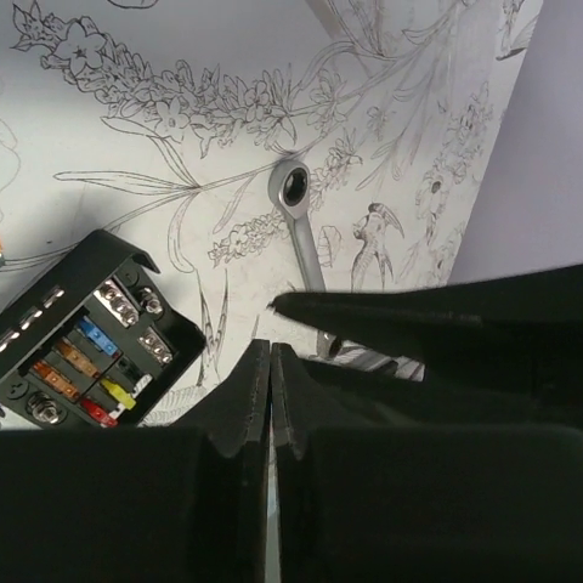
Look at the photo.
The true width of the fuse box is 0.086 m.
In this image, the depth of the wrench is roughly 0.316 m.
